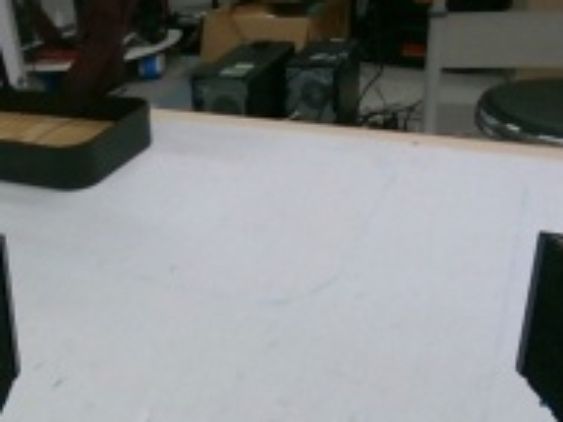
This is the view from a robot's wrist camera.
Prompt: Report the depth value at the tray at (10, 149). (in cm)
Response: 39.1cm

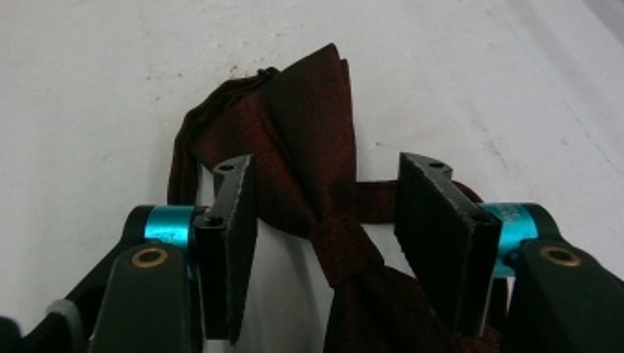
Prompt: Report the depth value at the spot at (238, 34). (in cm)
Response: 17.1cm

